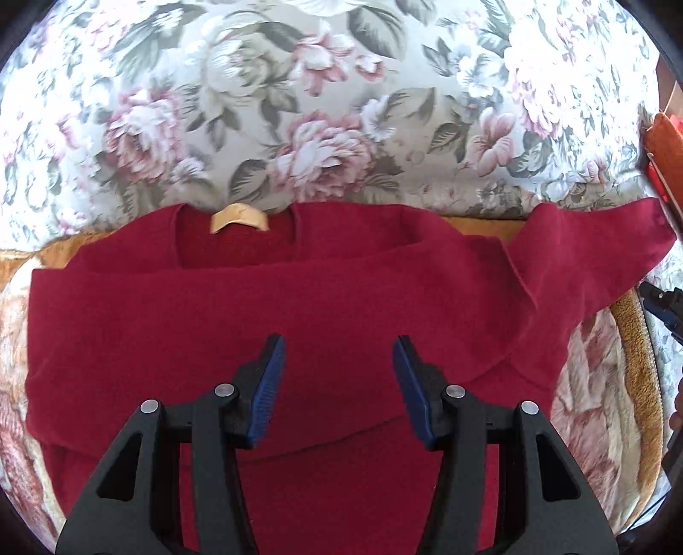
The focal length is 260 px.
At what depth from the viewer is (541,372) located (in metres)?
0.13

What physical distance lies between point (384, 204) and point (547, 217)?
0.495ft

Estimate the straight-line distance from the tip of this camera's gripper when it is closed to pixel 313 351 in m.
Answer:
0.01

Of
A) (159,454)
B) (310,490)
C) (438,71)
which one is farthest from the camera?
(438,71)

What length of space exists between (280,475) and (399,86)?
0.26 meters

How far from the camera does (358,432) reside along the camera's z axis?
0.371ft

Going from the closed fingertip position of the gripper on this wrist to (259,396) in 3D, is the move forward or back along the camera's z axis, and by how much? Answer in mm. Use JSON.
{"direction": "back", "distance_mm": 54}

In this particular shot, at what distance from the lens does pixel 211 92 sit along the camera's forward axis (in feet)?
0.45

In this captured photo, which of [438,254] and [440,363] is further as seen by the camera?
[438,254]

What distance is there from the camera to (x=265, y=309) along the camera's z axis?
6.02 inches

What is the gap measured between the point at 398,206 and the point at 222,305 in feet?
0.51

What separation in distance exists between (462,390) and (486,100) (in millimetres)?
230

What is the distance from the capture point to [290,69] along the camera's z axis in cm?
13.9

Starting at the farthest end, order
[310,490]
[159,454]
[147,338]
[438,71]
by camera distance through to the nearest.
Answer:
[438,71], [147,338], [310,490], [159,454]

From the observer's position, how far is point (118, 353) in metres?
0.12

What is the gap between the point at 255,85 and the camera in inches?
5.57

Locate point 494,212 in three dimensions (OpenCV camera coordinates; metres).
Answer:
(0.166, -0.071, 0.240)

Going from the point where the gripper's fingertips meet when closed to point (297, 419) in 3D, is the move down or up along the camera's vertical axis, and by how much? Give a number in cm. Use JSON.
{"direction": "down", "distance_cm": 3.3}

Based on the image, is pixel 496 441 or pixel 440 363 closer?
pixel 496 441

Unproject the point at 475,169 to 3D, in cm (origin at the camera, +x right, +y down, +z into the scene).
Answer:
(12.6, -10.2, 20.4)

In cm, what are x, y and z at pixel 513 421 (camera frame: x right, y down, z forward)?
(5.6, 4.5, 6.2)

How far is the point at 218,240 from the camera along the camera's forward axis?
18.5 cm

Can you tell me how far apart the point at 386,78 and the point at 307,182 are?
4.13 inches

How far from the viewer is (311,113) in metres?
0.16

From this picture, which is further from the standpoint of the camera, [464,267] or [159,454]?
[464,267]

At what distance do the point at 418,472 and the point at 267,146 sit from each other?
9.00 inches

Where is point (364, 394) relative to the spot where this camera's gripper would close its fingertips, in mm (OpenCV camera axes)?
(14, 23, -6)
